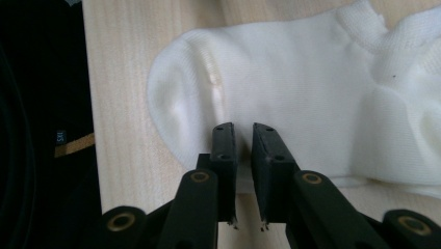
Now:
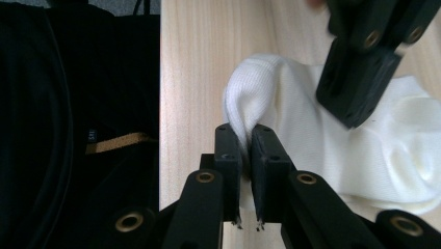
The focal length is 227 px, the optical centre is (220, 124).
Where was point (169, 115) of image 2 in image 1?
[103, 102]
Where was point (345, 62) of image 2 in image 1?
moved
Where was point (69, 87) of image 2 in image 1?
[21, 89]
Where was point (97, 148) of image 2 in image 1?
[67, 150]
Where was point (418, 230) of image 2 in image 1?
on the gripper
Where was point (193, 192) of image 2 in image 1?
on the gripper
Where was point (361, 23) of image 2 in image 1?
moved
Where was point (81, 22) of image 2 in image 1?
[28, 15]
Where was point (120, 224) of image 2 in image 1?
on the gripper
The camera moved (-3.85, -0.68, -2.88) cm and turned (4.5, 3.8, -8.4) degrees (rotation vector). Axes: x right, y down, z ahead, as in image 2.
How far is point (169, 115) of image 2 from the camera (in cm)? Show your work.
In image 1: (103, 102)
Lens distortion: small
Without the rotation = (103, 102) rotated by (-4.5, -3.8, 8.4) degrees = (88, 101)
Parallax in x = 88 − 169 = -81 px
Pixels from centre = 88 − 220 = -132 px
Depth = (focal length × move right − pixels from centre × move ahead) / parallax = (227 × (-3.85) − (-132) × (-2.88)) / (-81) = (-873.95 − 380.16) / (-81) = -1254.11 / (-81) = 15.5 cm
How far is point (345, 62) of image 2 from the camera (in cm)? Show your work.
In image 1: it moved, so can't triangulate
Depth by eye ≈ 10.0 cm
